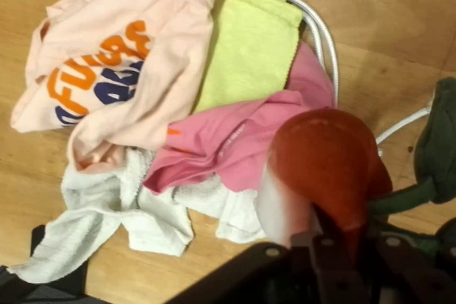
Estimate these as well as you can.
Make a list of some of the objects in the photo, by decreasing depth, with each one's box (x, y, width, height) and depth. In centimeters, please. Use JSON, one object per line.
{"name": "white towel", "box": [173, 174, 92, 69], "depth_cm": 42.6}
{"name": "white towel", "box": [9, 148, 184, 135], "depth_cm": 41.8}
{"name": "white cable", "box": [302, 12, 23, 56], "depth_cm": 36.9}
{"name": "pink cloth", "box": [143, 44, 191, 149], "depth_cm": 33.3}

